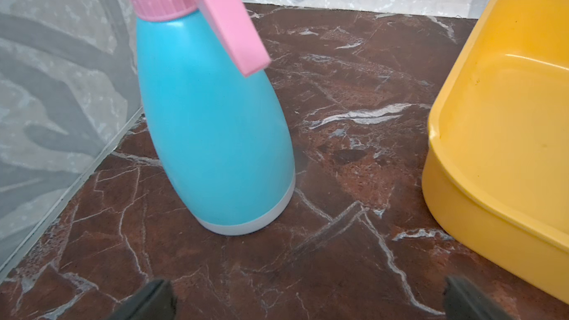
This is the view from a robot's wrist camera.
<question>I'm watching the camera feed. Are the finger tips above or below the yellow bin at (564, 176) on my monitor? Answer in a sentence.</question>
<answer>The finger tips appear below the yellow bin at (564, 176) in the image.</answer>
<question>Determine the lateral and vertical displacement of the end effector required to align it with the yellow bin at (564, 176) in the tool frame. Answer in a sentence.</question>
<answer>To center the yellow bin at (564, 176) on the tool axis, the gripper moves 18.7 centimetres to the right and 2.9 centimetres down.</answer>
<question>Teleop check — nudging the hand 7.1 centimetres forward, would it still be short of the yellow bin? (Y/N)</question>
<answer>Y</answer>
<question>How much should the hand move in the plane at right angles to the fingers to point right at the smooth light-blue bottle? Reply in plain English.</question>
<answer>Needs 4.3 centimetres to the left and 2.8 centimetres up to point at the smooth light-blue bottle.</answer>
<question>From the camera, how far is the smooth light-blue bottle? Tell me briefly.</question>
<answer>Maybe 13.7 centimetres.</answer>
